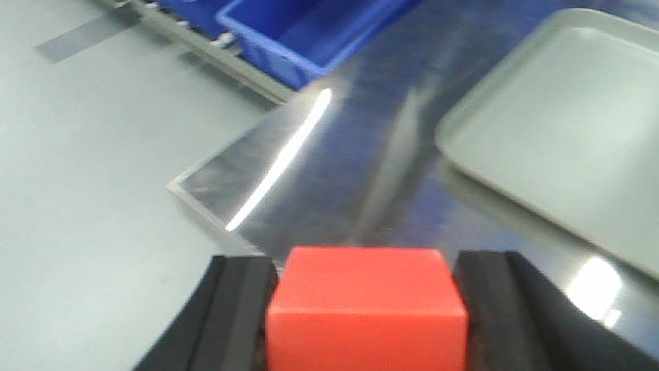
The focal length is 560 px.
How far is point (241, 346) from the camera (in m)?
0.085
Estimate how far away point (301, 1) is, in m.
1.387
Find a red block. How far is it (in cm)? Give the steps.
Pixel: (368, 322)
Edges: (268, 339), (466, 339)
Span in the image = 466 - 268 = 198 px
Actual span ≈ 3.2 cm
Depth = focal length × actual span / span in the image = 560 × 3.2 / 198 = 9.1 cm
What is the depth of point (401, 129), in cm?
46.1
